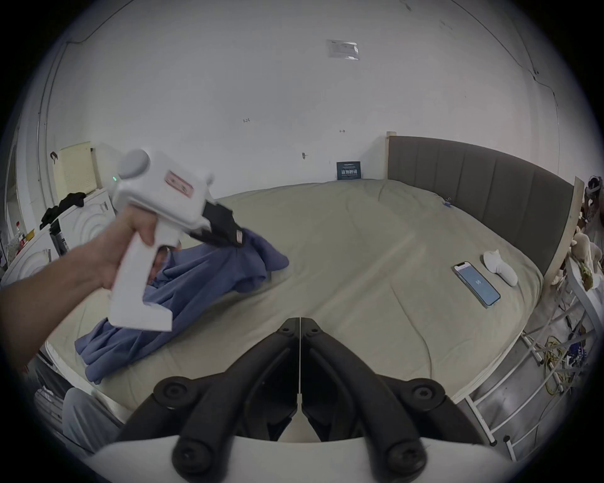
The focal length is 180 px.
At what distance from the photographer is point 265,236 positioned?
1.742 feet

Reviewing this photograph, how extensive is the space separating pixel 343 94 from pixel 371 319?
126.3 centimetres

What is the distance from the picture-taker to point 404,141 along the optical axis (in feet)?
2.744

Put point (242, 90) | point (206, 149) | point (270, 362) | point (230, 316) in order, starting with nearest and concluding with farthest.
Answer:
point (270, 362), point (230, 316), point (242, 90), point (206, 149)

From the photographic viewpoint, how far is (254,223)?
2.041 feet

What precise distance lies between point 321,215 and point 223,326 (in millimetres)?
478

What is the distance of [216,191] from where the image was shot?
3.643 feet

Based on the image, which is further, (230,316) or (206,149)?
(206,149)

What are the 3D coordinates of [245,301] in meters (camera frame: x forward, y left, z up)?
(0.323, 0.109, -0.115)

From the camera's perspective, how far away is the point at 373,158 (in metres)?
1.136

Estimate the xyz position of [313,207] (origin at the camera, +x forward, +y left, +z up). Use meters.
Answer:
(0.700, -0.045, 0.136)

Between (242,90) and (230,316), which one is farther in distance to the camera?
(242,90)

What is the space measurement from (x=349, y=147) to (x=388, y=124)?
0.360 metres

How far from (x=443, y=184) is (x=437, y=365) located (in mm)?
759

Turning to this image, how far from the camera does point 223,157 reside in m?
1.010

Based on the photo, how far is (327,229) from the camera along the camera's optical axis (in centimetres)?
53.7

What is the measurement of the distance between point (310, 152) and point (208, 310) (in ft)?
3.542

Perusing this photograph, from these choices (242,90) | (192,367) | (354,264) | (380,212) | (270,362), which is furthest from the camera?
(242,90)

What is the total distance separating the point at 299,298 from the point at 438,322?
0.264 m

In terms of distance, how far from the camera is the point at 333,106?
0.930 m

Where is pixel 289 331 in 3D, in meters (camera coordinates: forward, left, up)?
(0.087, 0.007, -0.047)

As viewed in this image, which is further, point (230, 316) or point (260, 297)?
point (260, 297)

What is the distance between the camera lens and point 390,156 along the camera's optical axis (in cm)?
101.3
